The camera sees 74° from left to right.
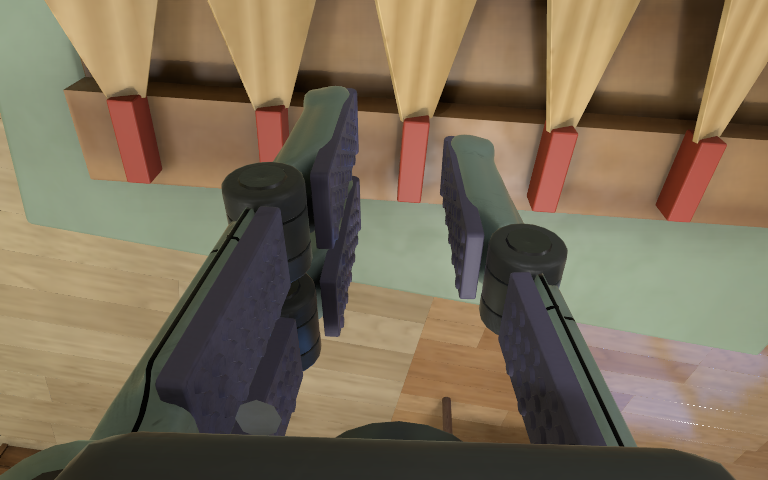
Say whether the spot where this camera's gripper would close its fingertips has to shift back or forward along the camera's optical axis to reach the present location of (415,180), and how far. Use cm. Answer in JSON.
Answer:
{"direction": "forward", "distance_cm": 11.7}

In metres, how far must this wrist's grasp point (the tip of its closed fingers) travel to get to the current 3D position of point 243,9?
0.13

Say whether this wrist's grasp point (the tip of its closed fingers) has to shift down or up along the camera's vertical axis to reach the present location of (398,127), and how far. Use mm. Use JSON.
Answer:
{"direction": "up", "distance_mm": 44}

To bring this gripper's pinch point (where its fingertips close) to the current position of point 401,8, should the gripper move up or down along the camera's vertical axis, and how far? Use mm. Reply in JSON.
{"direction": "up", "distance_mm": 81}

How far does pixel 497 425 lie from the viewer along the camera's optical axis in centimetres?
166.2

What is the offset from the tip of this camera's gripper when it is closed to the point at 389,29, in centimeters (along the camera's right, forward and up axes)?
(-0.2, 7.5, 7.4)

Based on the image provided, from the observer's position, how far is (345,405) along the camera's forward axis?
1635mm

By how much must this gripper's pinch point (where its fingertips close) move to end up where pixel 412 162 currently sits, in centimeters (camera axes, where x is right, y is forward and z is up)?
(0.9, 11.1, 2.5)

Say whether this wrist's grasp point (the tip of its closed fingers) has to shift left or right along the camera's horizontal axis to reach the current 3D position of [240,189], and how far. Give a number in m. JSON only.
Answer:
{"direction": "left", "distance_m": 0.029}

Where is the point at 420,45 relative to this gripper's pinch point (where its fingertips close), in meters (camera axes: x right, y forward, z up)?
(0.011, 0.086, 0.072)

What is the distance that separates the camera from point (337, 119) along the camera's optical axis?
0.383 ft

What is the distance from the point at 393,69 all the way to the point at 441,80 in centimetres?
2.6

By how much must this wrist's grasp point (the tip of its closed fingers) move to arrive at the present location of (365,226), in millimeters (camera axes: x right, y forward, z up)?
(-16, 187, -3)

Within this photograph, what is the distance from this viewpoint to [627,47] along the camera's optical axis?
0.800 ft

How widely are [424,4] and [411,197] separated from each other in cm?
8.8

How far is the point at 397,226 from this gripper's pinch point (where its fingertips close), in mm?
186

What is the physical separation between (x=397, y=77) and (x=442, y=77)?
0.93 inches

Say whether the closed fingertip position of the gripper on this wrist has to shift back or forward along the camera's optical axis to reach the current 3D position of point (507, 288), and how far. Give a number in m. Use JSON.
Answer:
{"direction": "back", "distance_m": 0.035}

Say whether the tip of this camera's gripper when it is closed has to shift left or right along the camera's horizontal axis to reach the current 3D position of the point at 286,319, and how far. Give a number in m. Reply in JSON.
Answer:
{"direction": "left", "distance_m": 0.023}

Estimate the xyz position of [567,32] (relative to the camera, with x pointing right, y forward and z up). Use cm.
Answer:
(7.5, 20.7, 8.4)
